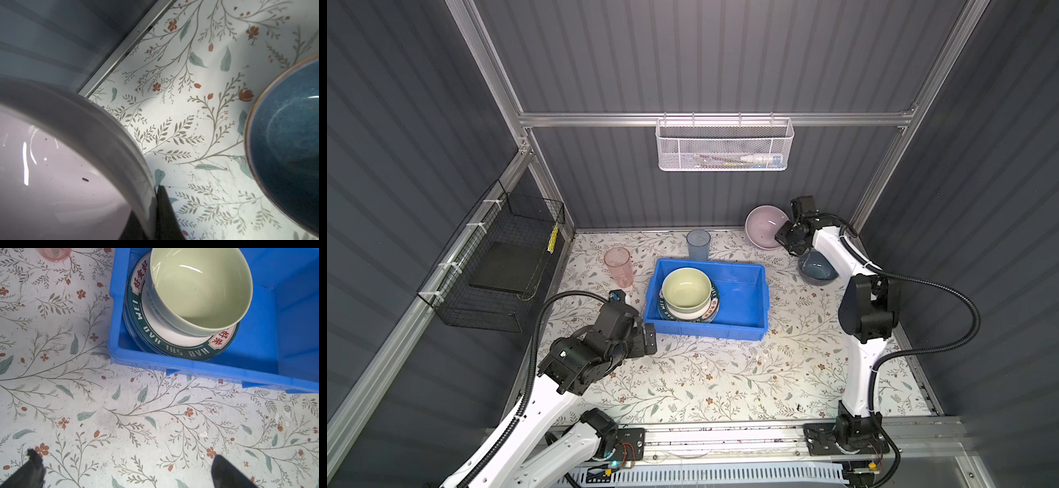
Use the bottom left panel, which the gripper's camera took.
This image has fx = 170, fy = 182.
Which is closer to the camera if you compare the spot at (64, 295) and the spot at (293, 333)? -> The spot at (64, 295)
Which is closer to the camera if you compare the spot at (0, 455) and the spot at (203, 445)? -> The spot at (0, 455)
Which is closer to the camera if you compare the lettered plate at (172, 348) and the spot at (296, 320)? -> The lettered plate at (172, 348)
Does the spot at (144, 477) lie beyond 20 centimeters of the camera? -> Yes
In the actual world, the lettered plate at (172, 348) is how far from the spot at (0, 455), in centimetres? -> 29.6 centimeters
